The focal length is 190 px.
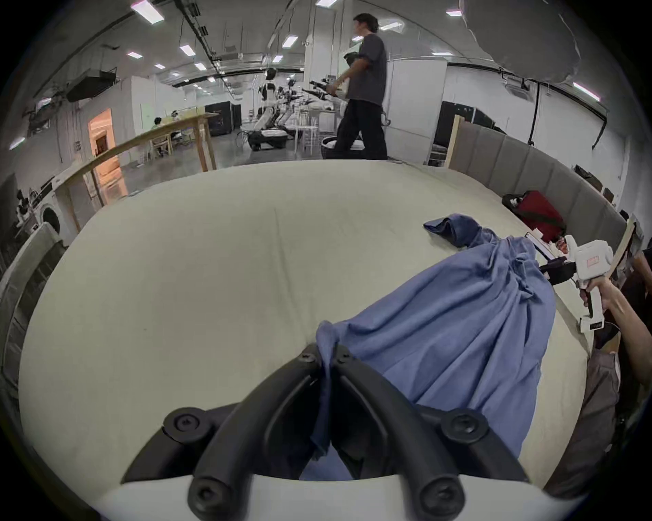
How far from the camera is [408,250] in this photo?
0.317m

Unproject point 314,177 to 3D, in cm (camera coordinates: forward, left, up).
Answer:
(58.2, 3.5, 26.7)

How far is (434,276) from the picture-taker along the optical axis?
0.228 metres

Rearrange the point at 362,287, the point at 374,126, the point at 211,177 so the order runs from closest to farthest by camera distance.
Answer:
1. the point at 362,287
2. the point at 211,177
3. the point at 374,126

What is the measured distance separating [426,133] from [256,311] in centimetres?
299.4

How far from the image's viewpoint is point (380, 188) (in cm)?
54.2

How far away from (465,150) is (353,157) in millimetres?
1491

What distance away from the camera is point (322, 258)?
28.7cm

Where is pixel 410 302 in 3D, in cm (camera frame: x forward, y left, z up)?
(20.8, -9.8, -4.9)

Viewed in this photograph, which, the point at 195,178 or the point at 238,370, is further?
the point at 195,178

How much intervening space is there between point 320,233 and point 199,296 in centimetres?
21.8

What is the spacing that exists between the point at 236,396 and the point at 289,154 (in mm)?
3302

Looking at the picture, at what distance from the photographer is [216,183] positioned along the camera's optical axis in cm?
53.6

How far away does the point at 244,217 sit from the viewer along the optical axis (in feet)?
1.217

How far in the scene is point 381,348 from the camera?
15.5 centimetres

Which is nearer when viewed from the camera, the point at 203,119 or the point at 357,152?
the point at 203,119

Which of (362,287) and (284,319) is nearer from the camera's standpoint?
(284,319)

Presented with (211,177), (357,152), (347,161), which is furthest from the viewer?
(357,152)

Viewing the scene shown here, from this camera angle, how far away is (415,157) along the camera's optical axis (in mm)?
2421

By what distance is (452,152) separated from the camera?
3.083ft

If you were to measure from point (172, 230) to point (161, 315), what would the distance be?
22.9cm

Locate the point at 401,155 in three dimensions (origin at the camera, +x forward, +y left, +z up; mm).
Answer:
(2640, -1192, 1671)

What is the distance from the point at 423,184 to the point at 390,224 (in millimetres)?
411
